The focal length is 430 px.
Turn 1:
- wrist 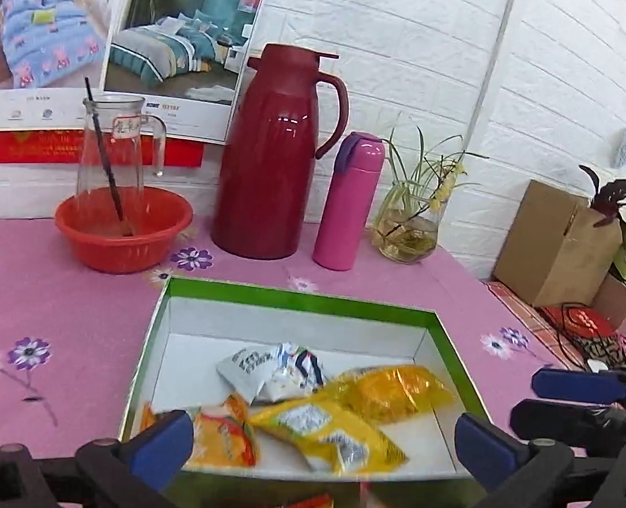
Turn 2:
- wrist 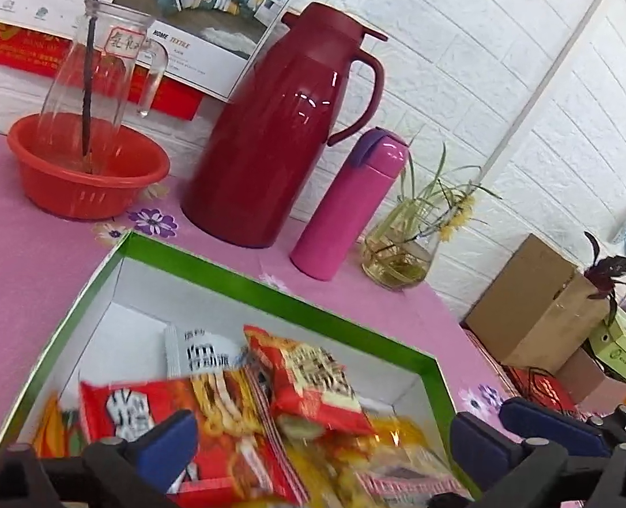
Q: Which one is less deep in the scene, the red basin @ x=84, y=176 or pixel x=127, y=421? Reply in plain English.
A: Pixel x=127, y=421 is in front.
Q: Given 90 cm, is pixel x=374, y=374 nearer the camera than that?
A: yes
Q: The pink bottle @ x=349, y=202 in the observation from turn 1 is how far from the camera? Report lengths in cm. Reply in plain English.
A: Approximately 58.8 cm.
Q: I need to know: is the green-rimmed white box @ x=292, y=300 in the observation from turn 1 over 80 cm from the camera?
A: no
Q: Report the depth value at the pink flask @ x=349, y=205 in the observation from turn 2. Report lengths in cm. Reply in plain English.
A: It's 50.1 cm away.
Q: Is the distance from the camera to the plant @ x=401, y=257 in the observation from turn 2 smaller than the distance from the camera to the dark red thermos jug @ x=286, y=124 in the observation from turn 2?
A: no
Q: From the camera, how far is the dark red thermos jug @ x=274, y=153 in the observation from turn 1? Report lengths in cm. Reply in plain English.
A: The camera is 56.7 cm from the dark red thermos jug @ x=274, y=153 in the observation from turn 1.
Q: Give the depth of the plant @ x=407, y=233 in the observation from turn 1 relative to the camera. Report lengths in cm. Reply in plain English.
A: The plant @ x=407, y=233 in the observation from turn 1 sits about 70.0 cm away.
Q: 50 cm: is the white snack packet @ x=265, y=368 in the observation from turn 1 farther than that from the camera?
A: no
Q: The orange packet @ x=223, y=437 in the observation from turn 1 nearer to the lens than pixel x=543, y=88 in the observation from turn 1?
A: yes
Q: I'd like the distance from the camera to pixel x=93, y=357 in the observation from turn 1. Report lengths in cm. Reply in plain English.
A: The camera is 37.1 cm from pixel x=93, y=357 in the observation from turn 1.
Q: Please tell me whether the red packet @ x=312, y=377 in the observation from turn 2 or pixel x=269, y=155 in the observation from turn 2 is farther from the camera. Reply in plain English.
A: Looks like pixel x=269, y=155 in the observation from turn 2.
